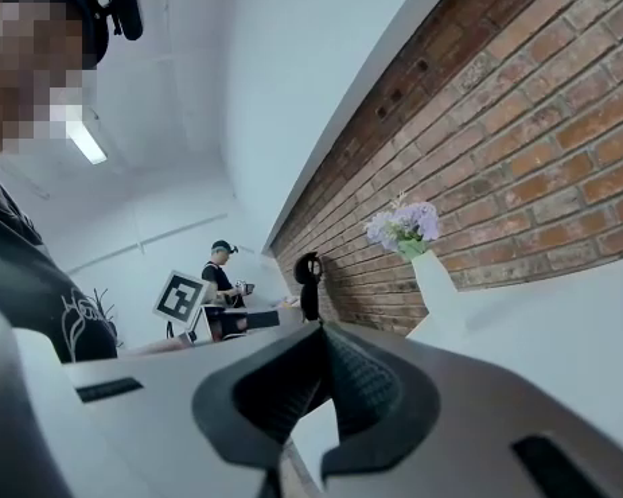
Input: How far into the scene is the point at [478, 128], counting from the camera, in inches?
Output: 13.5 in
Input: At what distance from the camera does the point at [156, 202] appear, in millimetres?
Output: 2482 mm
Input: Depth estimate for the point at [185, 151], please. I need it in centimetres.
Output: 249.9 cm
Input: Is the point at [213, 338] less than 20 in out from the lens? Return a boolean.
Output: true
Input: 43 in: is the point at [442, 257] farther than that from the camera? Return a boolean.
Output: false
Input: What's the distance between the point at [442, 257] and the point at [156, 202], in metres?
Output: 3.320 m
